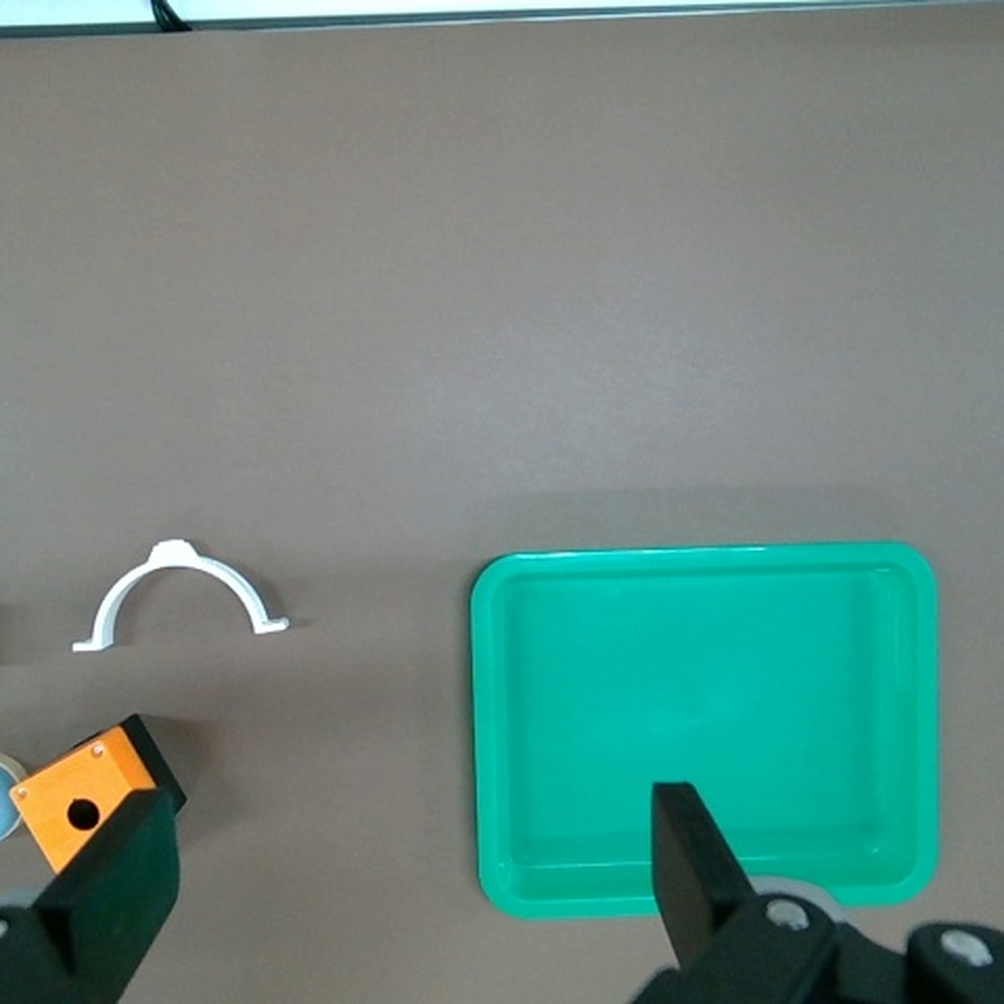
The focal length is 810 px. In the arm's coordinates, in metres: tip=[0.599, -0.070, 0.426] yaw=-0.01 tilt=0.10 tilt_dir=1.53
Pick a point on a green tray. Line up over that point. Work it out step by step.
Green tray: pixel (500, 733)
Spot straight below the gripper: (446, 575)
Gap right in the picture ≈ 0.037 m
Gap up in the picture ≈ -0.113 m
Picture right, in the arm's axes = (cos(yaw), sin(yaw)) = (cos(-0.01), sin(-0.01)) = (1.000, -0.010)
Picture up, in the arm's axes = (-sin(yaw), cos(yaw)) = (0.010, 1.000)
Move = gap right × picture right + gap up × picture up = 0.037 × (1.000, -0.010) + (-0.113) × (0.010, 1.000) = (0.036, -0.113) m
New position = tip + move = (0.599, -0.070) + (0.036, -0.113) = (0.635, -0.183) m
Length of the move = √(0.036² + (-0.113)²) = 0.119 m
Lined up already (within 0.02 m)? 0.119 ≥ 0.02, so no
